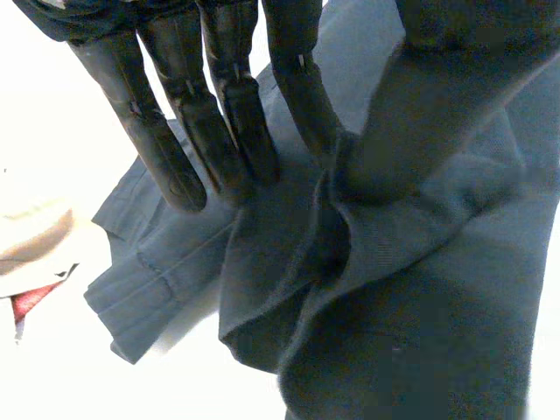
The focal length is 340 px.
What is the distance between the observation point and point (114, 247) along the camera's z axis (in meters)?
0.324

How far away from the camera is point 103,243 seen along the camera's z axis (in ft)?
1.136

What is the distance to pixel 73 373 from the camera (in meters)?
0.235

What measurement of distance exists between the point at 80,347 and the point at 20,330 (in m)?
0.085

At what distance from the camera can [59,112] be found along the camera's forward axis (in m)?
0.628

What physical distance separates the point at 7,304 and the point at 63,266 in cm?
5.2

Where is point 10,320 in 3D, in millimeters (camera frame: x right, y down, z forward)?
(-230, 92, 290)

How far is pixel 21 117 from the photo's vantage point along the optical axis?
1.958 ft

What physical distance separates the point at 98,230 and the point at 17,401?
6.77 inches

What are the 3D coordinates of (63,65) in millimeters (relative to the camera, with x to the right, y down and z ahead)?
(-395, -269, 618)

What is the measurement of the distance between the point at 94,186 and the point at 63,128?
0.284 metres

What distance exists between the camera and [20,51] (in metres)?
0.581

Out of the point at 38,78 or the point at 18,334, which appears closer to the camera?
the point at 18,334

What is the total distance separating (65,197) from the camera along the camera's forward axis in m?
0.426

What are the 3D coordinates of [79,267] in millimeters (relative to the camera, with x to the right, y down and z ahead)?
(-194, 52, 327)

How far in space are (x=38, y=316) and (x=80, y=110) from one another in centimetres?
48.2

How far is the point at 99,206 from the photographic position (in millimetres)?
370

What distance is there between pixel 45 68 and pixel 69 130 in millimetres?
110

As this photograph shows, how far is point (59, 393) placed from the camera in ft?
0.744
